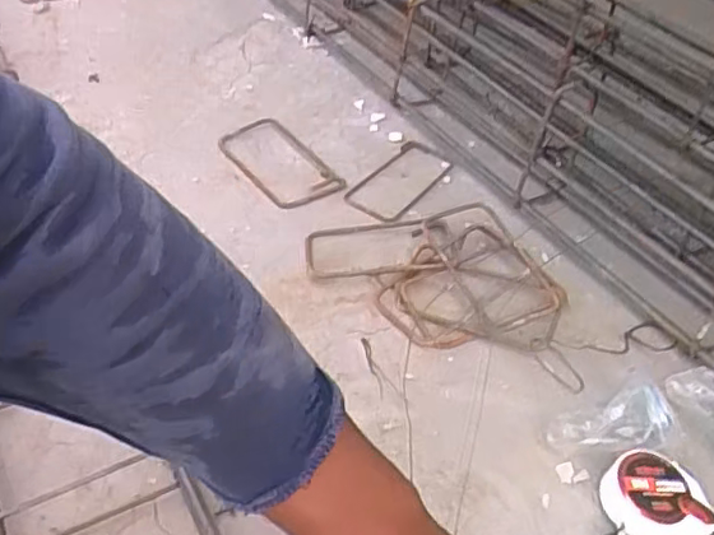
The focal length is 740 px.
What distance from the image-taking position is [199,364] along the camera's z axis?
0.298 m

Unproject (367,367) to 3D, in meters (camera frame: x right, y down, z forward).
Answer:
(0.010, 0.091, 0.670)

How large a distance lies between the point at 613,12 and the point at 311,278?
1.334ft

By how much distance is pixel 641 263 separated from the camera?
0.799 meters

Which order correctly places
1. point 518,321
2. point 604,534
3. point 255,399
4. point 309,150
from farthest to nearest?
point 309,150 > point 518,321 > point 604,534 > point 255,399

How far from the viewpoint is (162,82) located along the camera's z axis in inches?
38.61

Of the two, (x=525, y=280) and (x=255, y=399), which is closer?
(x=255, y=399)

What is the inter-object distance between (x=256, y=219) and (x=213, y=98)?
24.3 centimetres

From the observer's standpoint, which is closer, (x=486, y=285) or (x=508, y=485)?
(x=508, y=485)

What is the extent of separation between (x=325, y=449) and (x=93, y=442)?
0.336 meters

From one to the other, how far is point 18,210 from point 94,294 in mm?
41

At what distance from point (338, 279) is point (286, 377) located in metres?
0.414

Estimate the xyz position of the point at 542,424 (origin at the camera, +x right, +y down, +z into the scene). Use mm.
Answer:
(159, 135, 629)

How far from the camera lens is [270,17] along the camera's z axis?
1.120 meters

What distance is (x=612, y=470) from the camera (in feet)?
1.881

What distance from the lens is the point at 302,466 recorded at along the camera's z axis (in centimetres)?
32.4

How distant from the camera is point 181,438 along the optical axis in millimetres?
316

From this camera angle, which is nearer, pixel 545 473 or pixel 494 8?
pixel 545 473

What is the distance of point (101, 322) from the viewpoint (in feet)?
0.917

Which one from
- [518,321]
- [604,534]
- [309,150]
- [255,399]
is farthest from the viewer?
[309,150]

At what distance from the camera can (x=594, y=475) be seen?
59.4cm

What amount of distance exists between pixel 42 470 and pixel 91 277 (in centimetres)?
38.4

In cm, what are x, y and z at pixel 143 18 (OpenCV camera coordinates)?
(-30.7, -35.8, 105.7)
